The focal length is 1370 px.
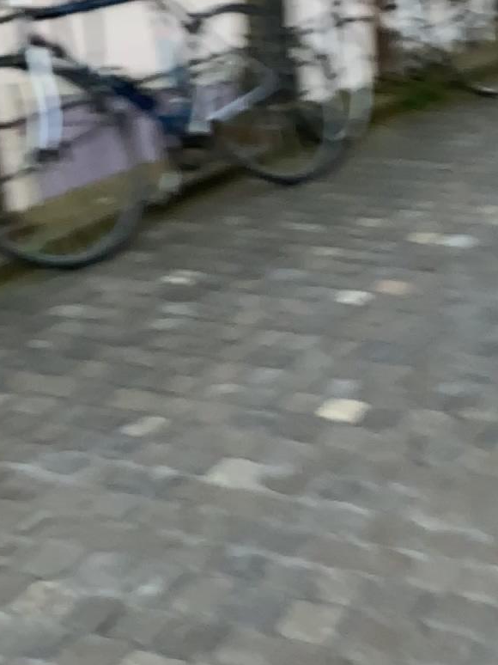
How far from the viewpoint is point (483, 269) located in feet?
12.4

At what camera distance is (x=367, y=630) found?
7.21ft

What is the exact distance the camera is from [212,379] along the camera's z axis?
3231 mm

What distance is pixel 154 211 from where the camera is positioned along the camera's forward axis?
4655 millimetres

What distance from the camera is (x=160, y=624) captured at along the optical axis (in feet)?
7.44

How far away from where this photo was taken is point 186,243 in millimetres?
4283

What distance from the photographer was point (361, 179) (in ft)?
15.9

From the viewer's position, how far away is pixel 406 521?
252 centimetres

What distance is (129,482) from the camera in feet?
9.06
